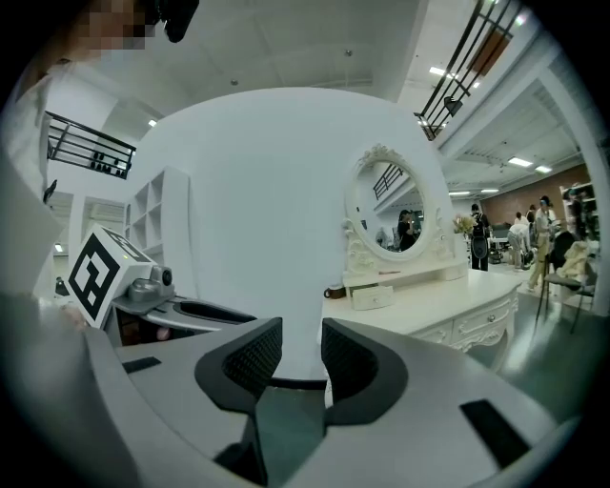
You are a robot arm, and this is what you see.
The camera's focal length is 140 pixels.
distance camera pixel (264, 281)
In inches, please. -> I'd estimate 35.1 inches.
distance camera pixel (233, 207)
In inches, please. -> I'd estimate 37.0 inches.
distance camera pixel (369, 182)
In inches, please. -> I'd estimate 31.0 inches.
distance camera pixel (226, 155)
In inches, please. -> I'd estimate 37.5 inches.
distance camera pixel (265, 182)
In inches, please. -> I'd estimate 35.3 inches.
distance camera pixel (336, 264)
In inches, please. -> I'd estimate 32.2 inches.
